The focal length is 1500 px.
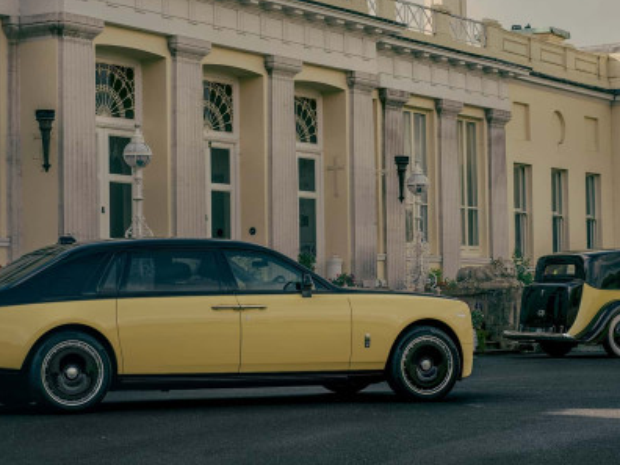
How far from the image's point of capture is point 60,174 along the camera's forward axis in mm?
24535

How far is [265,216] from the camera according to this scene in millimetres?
29497

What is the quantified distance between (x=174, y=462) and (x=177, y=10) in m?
18.1

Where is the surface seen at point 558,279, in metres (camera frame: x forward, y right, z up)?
(24.70, 4.09, -0.78)

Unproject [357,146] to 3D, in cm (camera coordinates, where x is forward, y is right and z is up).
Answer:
(3247, 103, 186)

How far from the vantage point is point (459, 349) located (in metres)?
14.5

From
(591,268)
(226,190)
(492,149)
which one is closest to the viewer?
(591,268)

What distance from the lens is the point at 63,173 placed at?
80.4ft

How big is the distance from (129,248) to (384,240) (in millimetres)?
20730

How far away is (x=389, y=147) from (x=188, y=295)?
21.2 metres

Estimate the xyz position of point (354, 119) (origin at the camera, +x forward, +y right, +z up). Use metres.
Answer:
(32.34, 0.96, 2.43)

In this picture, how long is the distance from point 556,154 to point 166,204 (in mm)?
18082

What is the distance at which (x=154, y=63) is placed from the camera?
2733cm

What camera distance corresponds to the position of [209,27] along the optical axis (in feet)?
91.2

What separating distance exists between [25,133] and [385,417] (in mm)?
13453

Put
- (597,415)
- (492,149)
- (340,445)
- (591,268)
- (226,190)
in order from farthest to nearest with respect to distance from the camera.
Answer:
(492,149) → (226,190) → (591,268) → (597,415) → (340,445)

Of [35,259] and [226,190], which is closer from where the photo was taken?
[35,259]

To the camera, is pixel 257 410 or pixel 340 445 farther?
pixel 257 410

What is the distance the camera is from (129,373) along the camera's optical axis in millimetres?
13075

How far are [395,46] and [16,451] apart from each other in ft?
81.1

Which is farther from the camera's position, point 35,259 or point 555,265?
point 555,265

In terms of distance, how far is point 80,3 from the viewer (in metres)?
24.9

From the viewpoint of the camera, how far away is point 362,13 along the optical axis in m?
31.6
